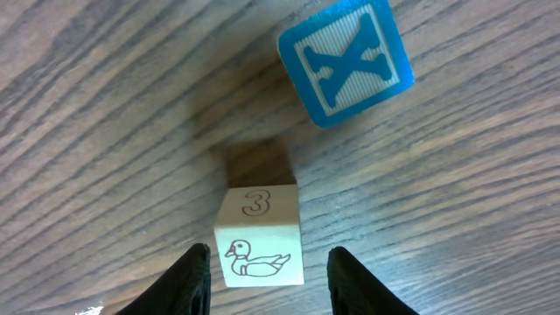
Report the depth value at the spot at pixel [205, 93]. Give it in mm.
111 millimetres
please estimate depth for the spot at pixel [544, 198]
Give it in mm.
123 millimetres
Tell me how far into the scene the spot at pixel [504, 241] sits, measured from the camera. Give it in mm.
132 millimetres
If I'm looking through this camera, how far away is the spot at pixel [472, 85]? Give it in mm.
107 millimetres
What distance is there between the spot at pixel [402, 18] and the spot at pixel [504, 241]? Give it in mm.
113 millimetres
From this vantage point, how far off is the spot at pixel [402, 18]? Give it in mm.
100 millimetres
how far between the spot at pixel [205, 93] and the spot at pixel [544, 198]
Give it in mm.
152 millimetres
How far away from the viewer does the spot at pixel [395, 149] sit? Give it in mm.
117 millimetres
